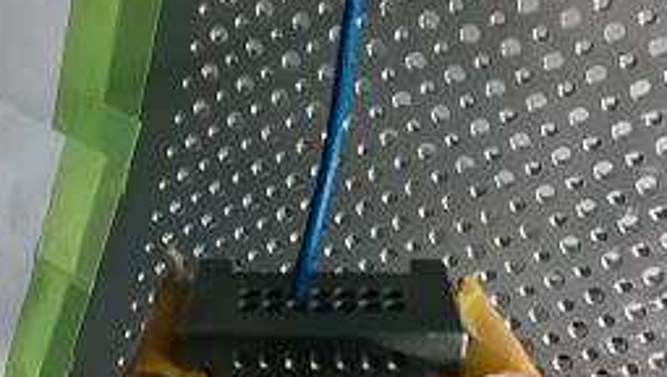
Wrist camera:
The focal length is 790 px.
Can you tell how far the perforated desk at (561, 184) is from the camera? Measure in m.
Its depth is about 0.380 m.
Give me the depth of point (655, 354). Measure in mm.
Somewhere near 397 mm.
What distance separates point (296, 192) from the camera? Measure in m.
It's 0.416 m away.
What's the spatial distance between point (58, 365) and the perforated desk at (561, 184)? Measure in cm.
Somewhere around 32.3 cm.
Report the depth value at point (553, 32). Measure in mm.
Roughly 362 mm from the viewpoint.
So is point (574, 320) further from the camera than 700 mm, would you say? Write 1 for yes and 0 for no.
0
